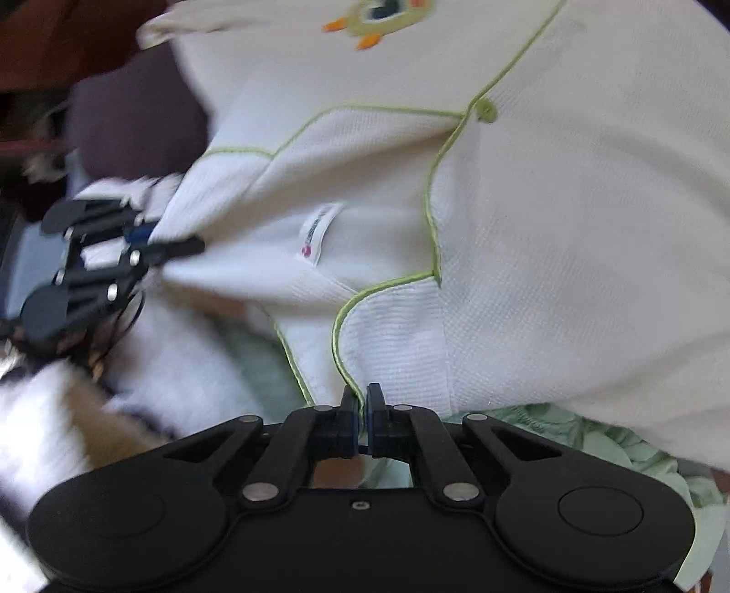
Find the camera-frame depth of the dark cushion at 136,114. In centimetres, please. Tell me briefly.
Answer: The depth of the dark cushion at 136,114 is 33.9 cm.
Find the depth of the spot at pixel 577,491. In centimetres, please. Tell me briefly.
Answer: The depth of the spot at pixel 577,491 is 5.0 cm.
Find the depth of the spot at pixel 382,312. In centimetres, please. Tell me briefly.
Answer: The depth of the spot at pixel 382,312 is 16.4 cm.
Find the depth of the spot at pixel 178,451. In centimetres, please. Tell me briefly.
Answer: The depth of the spot at pixel 178,451 is 6.9 cm.
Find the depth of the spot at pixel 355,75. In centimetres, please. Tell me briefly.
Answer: The depth of the spot at pixel 355,75 is 26.3 cm.
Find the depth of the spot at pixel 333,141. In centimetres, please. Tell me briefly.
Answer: The depth of the spot at pixel 333,141 is 20.0 cm.
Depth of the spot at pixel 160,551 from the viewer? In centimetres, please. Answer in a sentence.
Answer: The camera is separated from the spot at pixel 160,551 by 3.8 cm.
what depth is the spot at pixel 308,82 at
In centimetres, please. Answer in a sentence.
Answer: Looking through the camera, the spot at pixel 308,82 is about 28.5 cm away.
